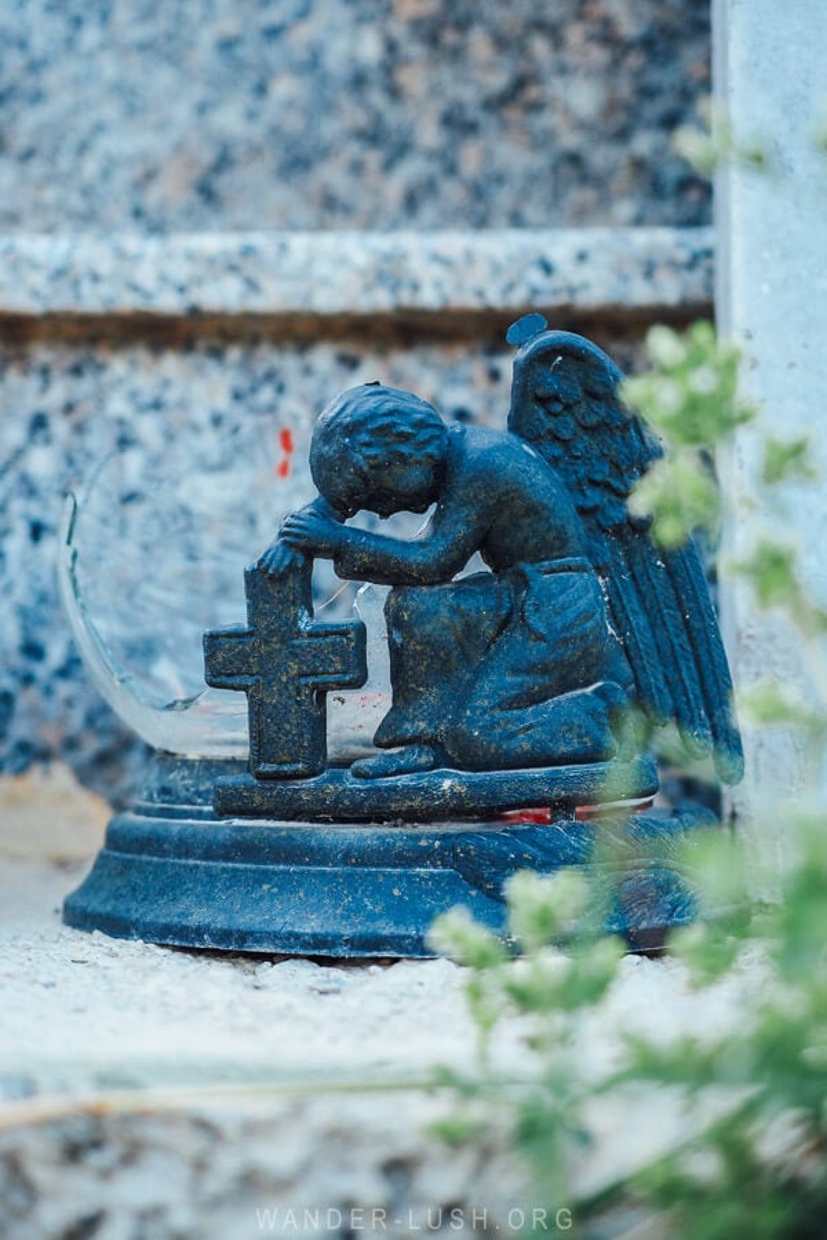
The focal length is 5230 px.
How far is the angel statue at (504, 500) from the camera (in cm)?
95.2
